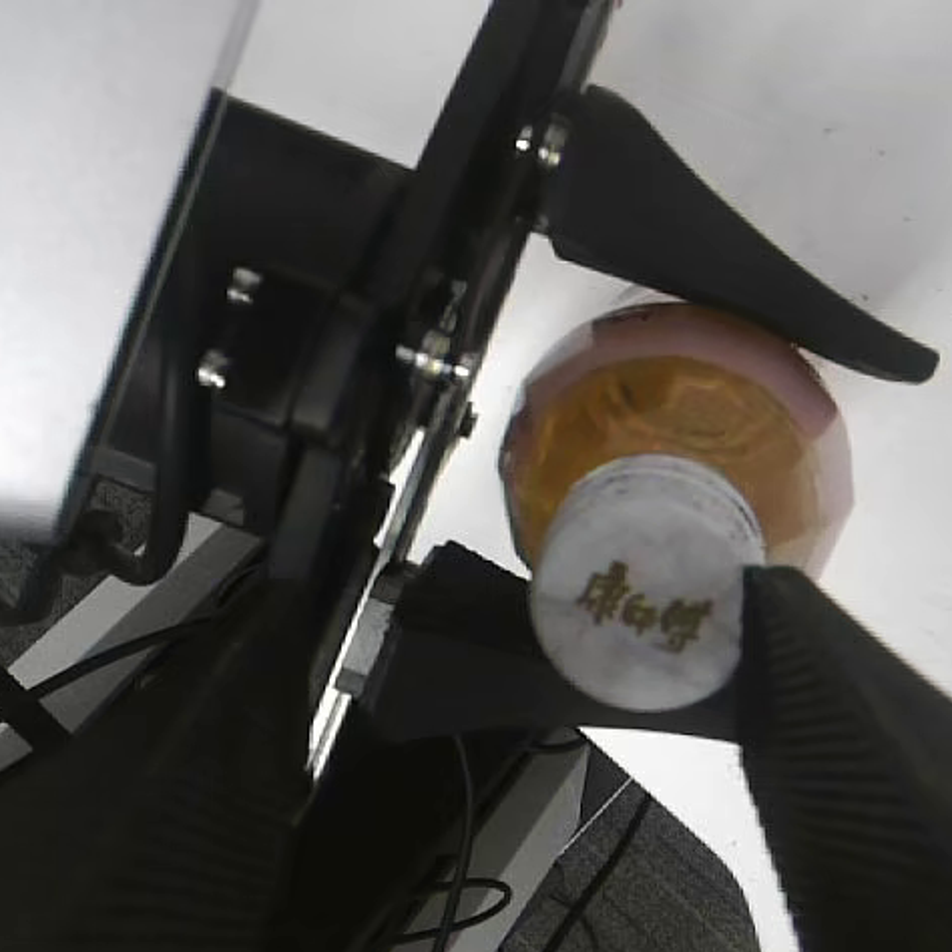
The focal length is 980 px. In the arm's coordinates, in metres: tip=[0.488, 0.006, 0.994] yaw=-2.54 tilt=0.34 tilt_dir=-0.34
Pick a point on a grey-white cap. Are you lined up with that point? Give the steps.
Grey-white cap: at (649, 541)
Spot straight below the gripper: (537, 633)
Gap right in the image ≈ 0.015 m
Gap up in the image ≈ 0.013 m
Image right, in the arm's axes = (cos(yaw), sin(yaw)) = (cos(-2.54), sin(-2.54)) = (-0.824, -0.566)
Image up, in the arm's axes = (-sin(yaw), cos(yaw)) = (0.566, -0.824)
Move = gap right * image right + gap up * image up = 0.015 * (-0.824, -0.566) + 0.013 * (0.566, -0.824) = (-0.005, -0.019) m
Goal = tip + move = (0.488, 0.006) + (-0.005, -0.019) = (0.483, -0.013) m
Distance to move = sqrt((-0.005)^2 + (-0.019)^2) = 0.01965 m
Lined up (within 0.02 m)? 0.01965 < 0.02, so yes
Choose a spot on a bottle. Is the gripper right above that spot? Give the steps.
Bottle: at (627, 491)
Spot straight below the gripper: (537, 633)
Gap right in the image ≈ 0.012 m
Gap up in the image ≈ 0.019 m
Image right, in the arm's axes = (cos(yaw), sin(yaw)) = (cos(-2.54), sin(-2.54)) = (-0.824, -0.566)
Image up, in the arm's axes = (-sin(yaw), cos(yaw)) = (0.566, -0.824)
Move = gap right * image right + gap up * image up = 0.012 * (-0.824, -0.566) + 0.019 * (0.566, -0.824) = (0.001, -0.022) m
Goal = tip + move = (0.488, 0.006) + (0.001, -0.022) = (0.489, -0.016) m
Distance to move = sqrt(0.001^2 + (-0.022)^2) = 0.022 m
Lined up (within 0.02 m)? 0.022 >= 0.02, so no
